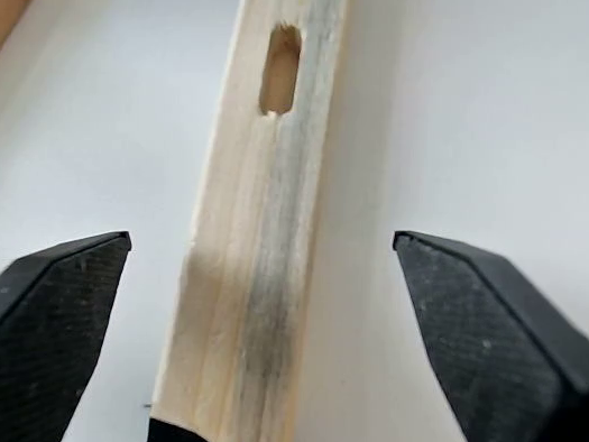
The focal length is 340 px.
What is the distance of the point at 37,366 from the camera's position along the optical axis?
0.059m

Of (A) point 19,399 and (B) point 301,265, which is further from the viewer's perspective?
(B) point 301,265

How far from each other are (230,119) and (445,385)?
3.76 inches

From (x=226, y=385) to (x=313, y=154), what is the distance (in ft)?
0.237

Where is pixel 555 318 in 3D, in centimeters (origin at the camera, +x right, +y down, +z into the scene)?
(4.3, 1.6, 5.9)

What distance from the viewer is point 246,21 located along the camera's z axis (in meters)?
0.122

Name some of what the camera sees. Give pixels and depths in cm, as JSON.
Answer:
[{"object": "leg", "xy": [268, 191], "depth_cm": 10.6}]

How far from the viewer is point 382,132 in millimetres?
135

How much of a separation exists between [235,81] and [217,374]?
0.306 ft

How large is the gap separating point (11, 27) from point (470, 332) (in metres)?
0.246

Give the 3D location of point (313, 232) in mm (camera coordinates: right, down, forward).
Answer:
(6, 4, 103)

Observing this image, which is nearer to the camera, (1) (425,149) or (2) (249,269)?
(2) (249,269)

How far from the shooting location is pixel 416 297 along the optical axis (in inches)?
3.50

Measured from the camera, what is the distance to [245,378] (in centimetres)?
9.3

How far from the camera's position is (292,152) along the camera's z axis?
0.108m

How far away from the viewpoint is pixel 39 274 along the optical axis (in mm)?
62

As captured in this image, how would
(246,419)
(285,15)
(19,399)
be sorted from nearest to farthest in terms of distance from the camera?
(19,399), (246,419), (285,15)

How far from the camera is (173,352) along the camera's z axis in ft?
0.314
